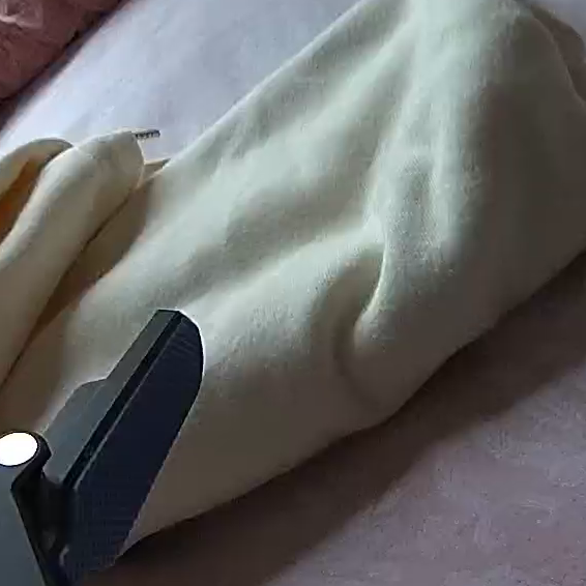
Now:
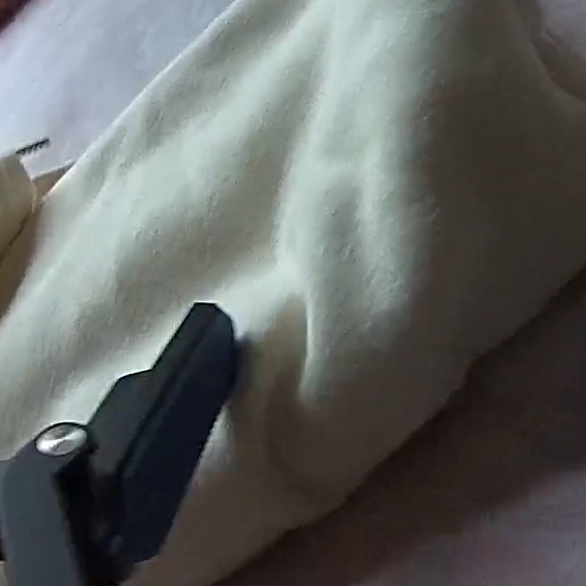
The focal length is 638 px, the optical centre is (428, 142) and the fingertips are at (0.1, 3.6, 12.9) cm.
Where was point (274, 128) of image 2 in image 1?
[368, 123]
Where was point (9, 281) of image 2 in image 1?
[122, 235]
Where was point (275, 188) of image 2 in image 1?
[367, 167]
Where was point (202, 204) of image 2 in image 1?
[306, 180]
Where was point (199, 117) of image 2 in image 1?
[304, 114]
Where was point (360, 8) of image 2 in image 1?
[440, 32]
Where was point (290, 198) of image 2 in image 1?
[379, 173]
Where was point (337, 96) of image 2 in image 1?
[418, 97]
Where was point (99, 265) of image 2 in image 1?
[213, 222]
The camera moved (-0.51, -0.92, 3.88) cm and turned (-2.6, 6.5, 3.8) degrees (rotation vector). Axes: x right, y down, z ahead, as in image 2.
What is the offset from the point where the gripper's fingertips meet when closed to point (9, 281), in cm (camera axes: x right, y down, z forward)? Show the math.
Same point in image 1: (122, 235)
Lens distortion: too large to triangulate
Depth ≈ 18.4 cm
Right of the camera ≈ -14.6 cm
Down from the camera ≈ 4.8 cm
From the fingertips = (right, down, depth) − fingertips = (-14.6, 4.8, 18.4) − (0.1, 3.6, 12.9) = (-14.7, 1.2, 5.5) cm
Between the fingers? no
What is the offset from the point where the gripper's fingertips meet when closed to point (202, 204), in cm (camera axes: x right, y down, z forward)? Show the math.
Same point in image 1: (306, 180)
Lens distortion: small
With the camera's turn undone = (306, 180) rotated by (2.6, -6.5, -3.8) degrees = (231, 162)
Disparity in y = 162 − 204 = -42 px
Pixels from centre = 162 − 142 = 20 px
Depth = (focal length × move down − pixels from centre × move ahead) ÷ disparity = (638 × (-0.92) − 20 × 3.88) ÷ (-42) = (-586.96 − 77.6) ÷ (-42) = -664.56 ÷ (-42) = 15.8 cm
Right of the camera ≈ -5.9 cm
Down from the camera ≈ 1.6 cm
From the fingertips = (right, down, depth) − fingertips = (-5.9, 1.6, 15.8) − (0.1, 3.6, 12.9) = (-6.0, -2.0, 2.9) cm
Between the fingers? no
